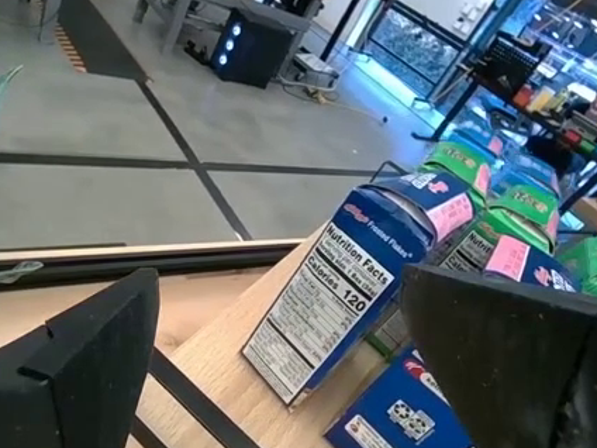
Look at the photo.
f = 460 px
From the fingertips, the distance to the green cereal box at (452, 157) comes to 20.4 centimeters.
